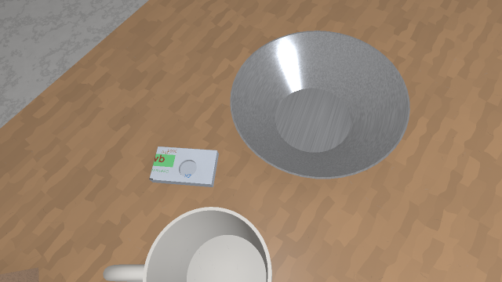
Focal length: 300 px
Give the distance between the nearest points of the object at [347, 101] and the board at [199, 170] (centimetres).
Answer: 4.1
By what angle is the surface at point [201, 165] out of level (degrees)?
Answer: 0
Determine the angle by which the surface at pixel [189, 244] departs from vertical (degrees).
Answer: 4
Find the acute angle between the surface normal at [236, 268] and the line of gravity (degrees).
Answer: 0
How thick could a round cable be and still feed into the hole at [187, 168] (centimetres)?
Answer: 1.8
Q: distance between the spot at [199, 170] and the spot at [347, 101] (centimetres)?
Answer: 16.8
